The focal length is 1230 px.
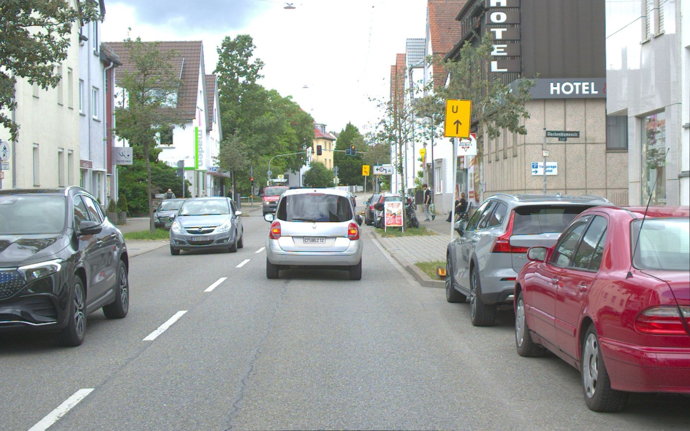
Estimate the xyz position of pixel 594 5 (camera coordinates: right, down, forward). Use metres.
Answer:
(7.85, -6.37, 38.43)

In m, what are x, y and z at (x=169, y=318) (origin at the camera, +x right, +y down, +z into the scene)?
(-2.14, 1.32, 15.23)

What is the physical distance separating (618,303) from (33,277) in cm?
620

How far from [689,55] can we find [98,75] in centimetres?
3332

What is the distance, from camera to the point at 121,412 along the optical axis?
28.1ft

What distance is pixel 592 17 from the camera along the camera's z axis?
38423mm

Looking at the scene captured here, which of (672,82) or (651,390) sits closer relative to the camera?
(651,390)

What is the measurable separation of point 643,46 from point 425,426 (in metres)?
18.2

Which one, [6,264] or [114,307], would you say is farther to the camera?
[114,307]

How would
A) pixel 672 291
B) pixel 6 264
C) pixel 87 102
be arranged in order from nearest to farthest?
pixel 672 291 < pixel 6 264 < pixel 87 102

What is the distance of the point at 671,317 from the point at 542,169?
31404 millimetres

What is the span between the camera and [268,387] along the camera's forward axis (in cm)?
977

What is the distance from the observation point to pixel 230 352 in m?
12.0

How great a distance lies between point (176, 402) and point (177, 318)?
624cm

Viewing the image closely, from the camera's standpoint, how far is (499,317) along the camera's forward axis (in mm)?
13549

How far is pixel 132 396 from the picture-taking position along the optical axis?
9.38 metres

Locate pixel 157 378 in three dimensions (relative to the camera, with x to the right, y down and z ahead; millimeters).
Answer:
(-1532, 1372, 10164)

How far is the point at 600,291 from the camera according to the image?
8575 millimetres

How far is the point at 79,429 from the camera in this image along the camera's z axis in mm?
8005

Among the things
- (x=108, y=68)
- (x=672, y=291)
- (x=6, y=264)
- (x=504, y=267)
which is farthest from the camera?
(x=108, y=68)

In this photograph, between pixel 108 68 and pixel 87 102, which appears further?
pixel 108 68

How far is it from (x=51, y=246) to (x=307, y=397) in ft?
14.2

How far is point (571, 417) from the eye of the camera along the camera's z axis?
28.2 ft
